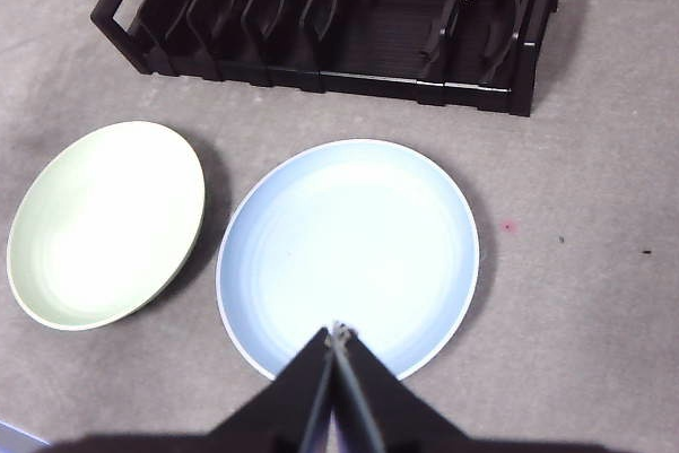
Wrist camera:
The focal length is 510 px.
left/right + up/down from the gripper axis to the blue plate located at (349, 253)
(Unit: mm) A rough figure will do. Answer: right 8 and down 83
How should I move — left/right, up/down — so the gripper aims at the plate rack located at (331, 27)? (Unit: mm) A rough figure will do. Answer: left 7 and up 85
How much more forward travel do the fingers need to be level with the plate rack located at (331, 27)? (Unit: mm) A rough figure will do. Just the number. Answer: 402
